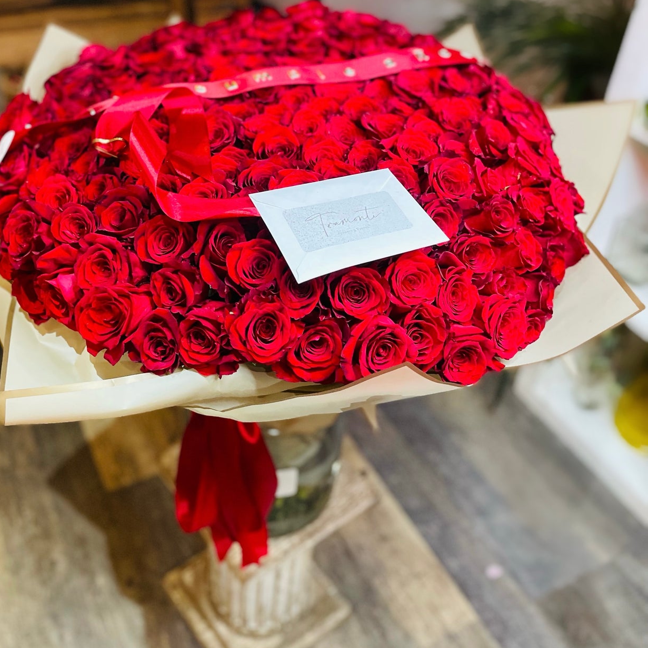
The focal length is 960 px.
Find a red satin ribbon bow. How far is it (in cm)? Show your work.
Pixel: (170, 153)
Endpoints: (117, 98), (228, 216)
Apparent size = √((228 − 117)² + (216 − 98)²) = 162 px
Real size ≈ 17.2 cm
Distance from the camera = focal length × real size / apparent size = 960 × 17.2 / 162 = 101.9 cm
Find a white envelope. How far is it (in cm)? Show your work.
Pixel: (345, 221)
Endpoints: (265, 223), (431, 220)
Apparent size = √((431 − 265)² + (223 − 220)²) = 166 px
Real size ≈ 16.5 cm
Distance from the camera = focal length × real size / apparent size = 960 × 16.5 / 166 = 95.4 cm
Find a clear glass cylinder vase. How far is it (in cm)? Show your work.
Pixel: (302, 469)
Endpoints: (288, 532), (312, 417)
Apparent size = √((312 − 288)² + (532 − 417)²) = 117 px
Real size ≈ 16.9 cm
Distance from the camera = focal length × real size / apparent size = 960 × 16.9 / 117 = 138.7 cm
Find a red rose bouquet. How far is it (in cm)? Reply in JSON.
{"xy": [201, 247], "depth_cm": 94.5}
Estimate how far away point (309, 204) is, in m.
0.96
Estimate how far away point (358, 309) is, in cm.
91.4
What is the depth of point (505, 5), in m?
1.87
